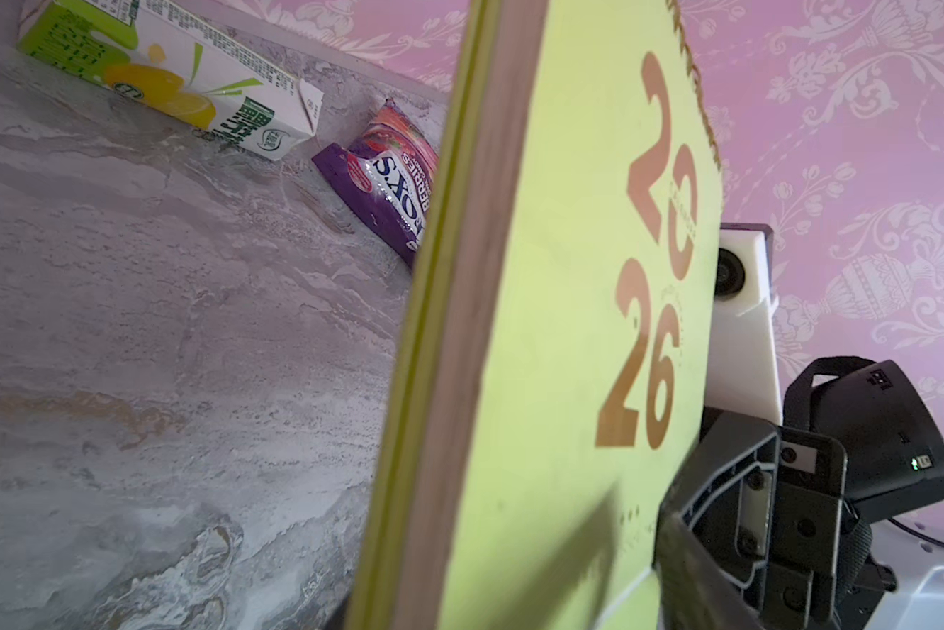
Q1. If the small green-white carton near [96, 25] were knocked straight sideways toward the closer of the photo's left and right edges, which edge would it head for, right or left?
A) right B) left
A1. B

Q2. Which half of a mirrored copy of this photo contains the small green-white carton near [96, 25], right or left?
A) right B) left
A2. A

